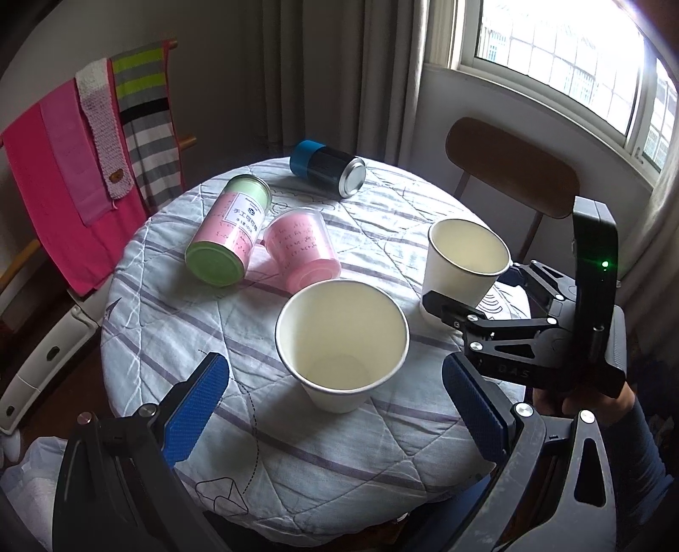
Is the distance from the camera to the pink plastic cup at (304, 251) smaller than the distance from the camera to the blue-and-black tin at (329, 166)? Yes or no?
Yes
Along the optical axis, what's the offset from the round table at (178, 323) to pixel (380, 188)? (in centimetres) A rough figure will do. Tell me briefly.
Behind the round table at (178, 323), at a greater camera distance, sits pixel (380, 188), by 17cm.
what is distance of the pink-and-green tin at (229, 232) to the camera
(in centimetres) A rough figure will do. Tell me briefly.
The pink-and-green tin at (229, 232) is at a depth of 24cm.
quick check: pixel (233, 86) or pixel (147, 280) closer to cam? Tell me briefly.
Of pixel (233, 86) and pixel (147, 280), the one in front from the camera's view is pixel (147, 280).
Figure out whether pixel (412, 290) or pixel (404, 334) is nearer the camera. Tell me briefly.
Of pixel (412, 290) and pixel (404, 334), the one nearer the lens is pixel (404, 334).
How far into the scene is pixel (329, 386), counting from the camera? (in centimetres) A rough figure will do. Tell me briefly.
Along the camera's viewing axis, pixel (329, 386) is 20cm out.
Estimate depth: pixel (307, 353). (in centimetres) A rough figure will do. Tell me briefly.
Seen from the camera, pixel (307, 353) lies at a depth of 19cm.
